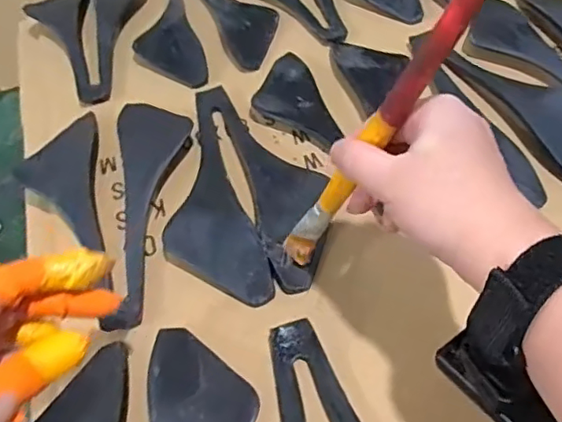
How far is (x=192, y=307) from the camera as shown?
425 millimetres

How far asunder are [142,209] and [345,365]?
212 mm

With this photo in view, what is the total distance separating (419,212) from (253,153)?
10.49 inches

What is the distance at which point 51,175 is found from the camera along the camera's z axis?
1.662 ft

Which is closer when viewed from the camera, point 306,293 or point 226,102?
point 306,293

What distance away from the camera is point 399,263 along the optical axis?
423 millimetres

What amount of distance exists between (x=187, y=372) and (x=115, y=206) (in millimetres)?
183

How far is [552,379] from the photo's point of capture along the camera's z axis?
0.205m

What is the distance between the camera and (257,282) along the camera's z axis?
16.37 inches

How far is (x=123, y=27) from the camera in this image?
0.675 meters

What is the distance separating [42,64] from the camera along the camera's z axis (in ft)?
2.289

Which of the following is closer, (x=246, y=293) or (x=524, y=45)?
(x=246, y=293)

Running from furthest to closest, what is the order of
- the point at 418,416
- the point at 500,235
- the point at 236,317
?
1. the point at 236,317
2. the point at 418,416
3. the point at 500,235

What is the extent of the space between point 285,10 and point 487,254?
469 mm

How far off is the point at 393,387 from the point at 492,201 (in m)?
0.165

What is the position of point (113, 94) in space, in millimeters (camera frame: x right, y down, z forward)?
(-158, -112, 597)

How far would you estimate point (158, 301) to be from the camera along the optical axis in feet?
1.428

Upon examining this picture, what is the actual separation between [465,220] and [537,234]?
0.031 m

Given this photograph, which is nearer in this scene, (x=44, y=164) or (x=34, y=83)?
(x=44, y=164)

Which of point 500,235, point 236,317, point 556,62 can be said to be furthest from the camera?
point 556,62

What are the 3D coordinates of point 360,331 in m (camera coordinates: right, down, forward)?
(0.055, 0.082, 0.388)

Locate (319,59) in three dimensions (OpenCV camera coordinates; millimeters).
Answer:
(40, -150, 577)

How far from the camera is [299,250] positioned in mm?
407
